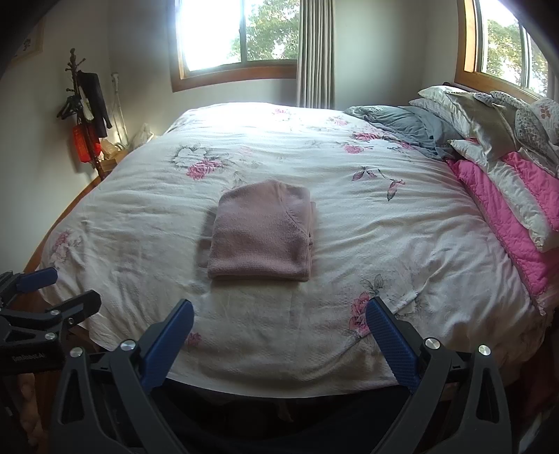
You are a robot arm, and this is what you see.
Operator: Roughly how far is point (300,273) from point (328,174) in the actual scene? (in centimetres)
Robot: 38.7 cm
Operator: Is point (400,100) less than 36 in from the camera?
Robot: No
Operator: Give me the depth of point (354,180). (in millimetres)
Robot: 630 mm
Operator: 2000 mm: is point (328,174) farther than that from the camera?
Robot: No
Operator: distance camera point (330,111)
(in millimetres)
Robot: 1269 mm
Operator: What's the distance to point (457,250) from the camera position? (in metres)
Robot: 0.420 m
